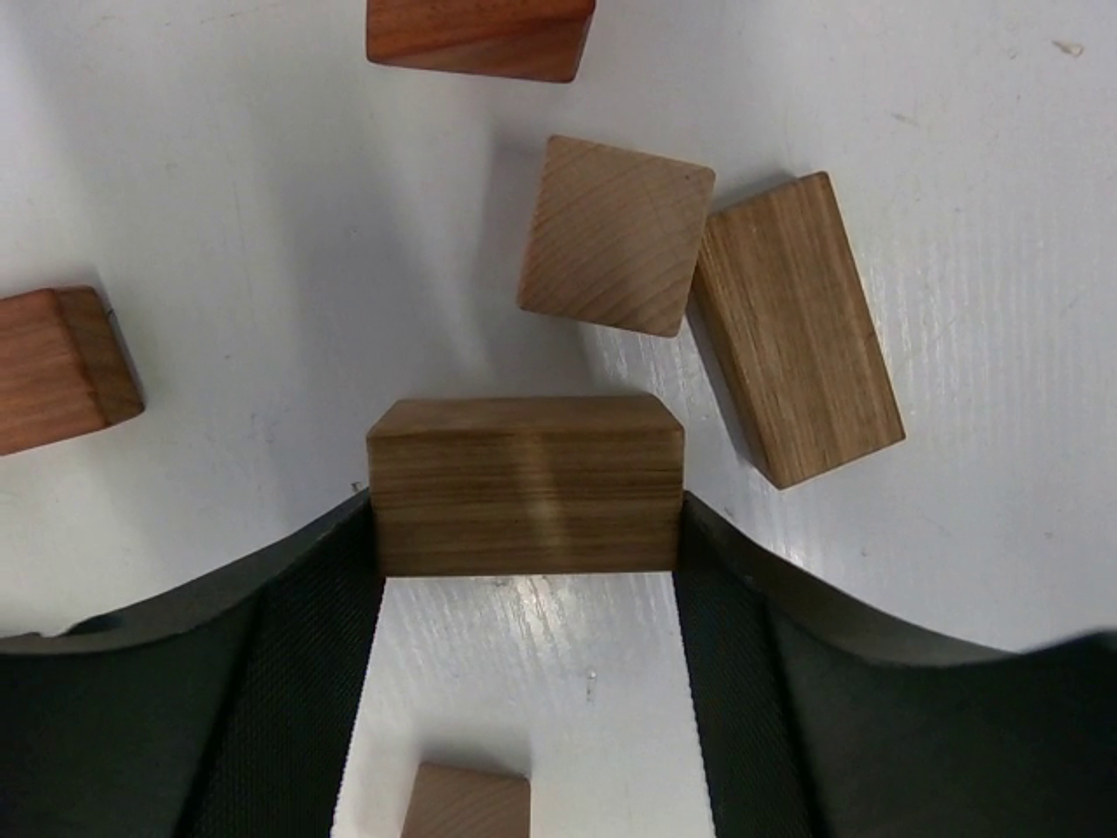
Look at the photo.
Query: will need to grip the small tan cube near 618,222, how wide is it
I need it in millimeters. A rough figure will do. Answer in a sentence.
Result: To fit around the small tan cube near 618,222, the fingers should spread 29 mm.
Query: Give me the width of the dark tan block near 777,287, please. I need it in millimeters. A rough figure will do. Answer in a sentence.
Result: To fit around the dark tan block near 777,287, the fingers should spread 31 mm.
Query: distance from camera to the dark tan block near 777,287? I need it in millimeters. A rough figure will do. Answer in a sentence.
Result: The camera is separated from the dark tan block near 777,287 by 135 mm.
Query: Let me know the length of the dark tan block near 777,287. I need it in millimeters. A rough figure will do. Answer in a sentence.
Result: The longest visible dimension of the dark tan block near 777,287 is 58 mm.
